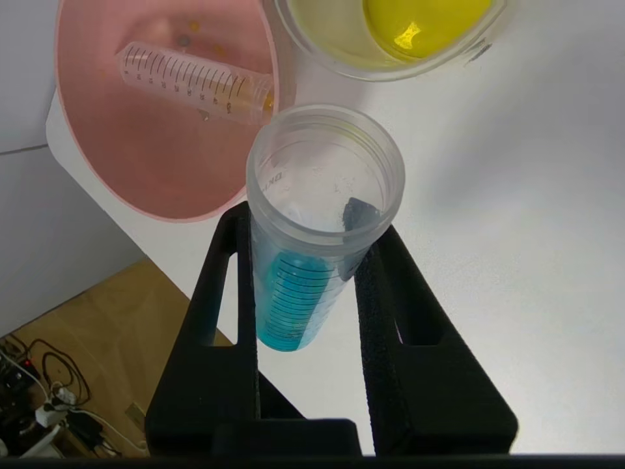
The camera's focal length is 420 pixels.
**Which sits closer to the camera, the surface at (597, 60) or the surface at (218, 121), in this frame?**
The surface at (597, 60).

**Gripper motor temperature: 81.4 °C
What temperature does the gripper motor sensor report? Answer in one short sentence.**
The gripper motor temperature is 81.4 °C.

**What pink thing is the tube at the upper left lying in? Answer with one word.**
Bowl

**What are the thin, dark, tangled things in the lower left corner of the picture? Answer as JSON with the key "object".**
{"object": "cables"}

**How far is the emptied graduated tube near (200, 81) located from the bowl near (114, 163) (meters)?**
0.079 m.

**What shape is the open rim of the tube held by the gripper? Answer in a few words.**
Round, like a circle

